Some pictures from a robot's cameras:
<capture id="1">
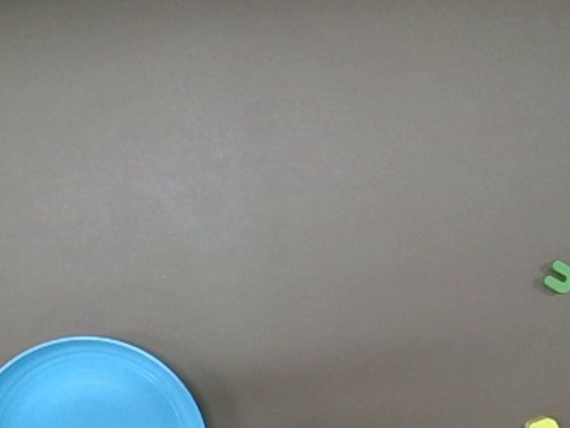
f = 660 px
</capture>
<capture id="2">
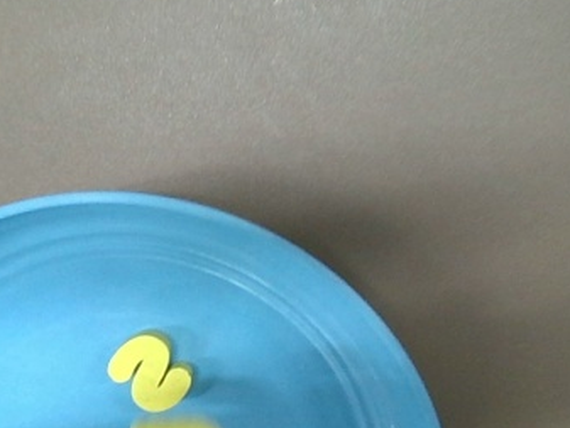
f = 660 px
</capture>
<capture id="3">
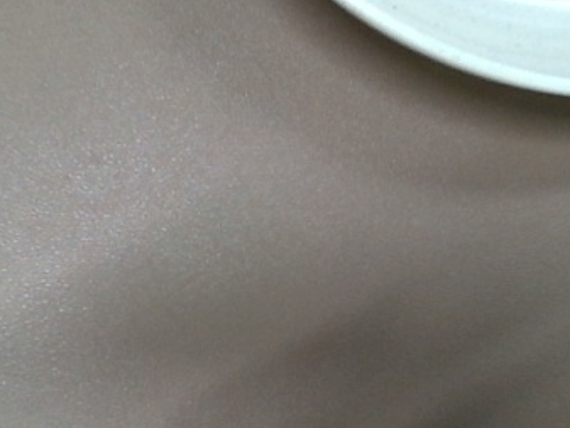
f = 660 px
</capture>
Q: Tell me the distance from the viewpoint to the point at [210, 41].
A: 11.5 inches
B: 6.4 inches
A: B
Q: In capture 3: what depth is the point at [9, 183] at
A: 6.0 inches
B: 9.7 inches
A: A
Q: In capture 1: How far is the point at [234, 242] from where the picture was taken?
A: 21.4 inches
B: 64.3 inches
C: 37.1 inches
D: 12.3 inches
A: A
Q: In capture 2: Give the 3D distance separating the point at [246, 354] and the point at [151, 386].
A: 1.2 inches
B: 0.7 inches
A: A
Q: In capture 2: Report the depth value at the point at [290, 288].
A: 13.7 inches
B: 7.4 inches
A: B
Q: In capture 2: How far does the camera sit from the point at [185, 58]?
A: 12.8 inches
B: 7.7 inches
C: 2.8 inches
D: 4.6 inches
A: B
